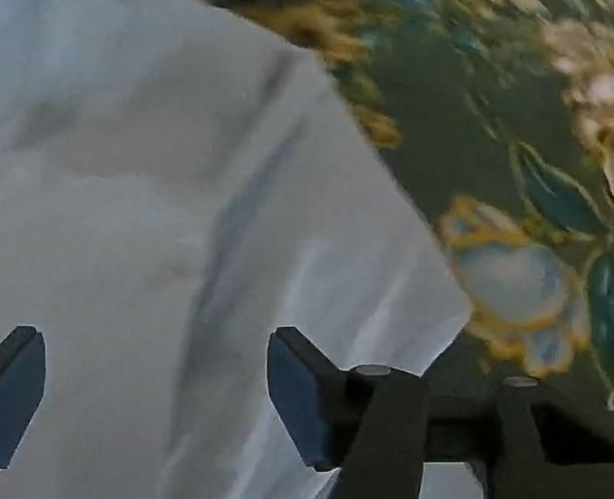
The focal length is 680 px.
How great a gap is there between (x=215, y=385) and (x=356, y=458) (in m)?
0.153

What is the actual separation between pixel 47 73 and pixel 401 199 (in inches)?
6.05

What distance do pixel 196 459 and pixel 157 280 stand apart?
0.065 metres

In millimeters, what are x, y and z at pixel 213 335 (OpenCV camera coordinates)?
(-32, 30, 236)

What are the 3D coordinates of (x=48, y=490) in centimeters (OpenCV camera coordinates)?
(-7.9, 7.9, 19.6)

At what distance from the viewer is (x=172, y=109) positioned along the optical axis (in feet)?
0.893

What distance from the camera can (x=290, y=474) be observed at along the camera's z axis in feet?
0.723

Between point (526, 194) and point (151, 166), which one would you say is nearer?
point (151, 166)

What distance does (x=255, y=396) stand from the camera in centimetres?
22.9

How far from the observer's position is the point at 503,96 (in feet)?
1.127

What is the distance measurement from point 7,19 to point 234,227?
0.419 feet

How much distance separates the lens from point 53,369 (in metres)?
0.214

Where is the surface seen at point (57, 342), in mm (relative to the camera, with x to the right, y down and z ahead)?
(-83, 33, 218)

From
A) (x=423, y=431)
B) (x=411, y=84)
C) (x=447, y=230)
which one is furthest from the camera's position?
(x=411, y=84)

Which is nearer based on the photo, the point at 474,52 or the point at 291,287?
the point at 291,287

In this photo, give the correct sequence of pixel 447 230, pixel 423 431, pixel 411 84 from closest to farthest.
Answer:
pixel 423 431
pixel 447 230
pixel 411 84

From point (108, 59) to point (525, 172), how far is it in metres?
0.203

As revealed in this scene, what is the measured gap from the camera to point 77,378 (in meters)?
0.214

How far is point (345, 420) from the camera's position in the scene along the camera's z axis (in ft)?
0.346

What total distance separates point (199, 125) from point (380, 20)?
0.433ft

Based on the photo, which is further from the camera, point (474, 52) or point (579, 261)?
point (474, 52)

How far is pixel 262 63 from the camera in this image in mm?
283

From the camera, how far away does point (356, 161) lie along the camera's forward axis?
0.277 metres
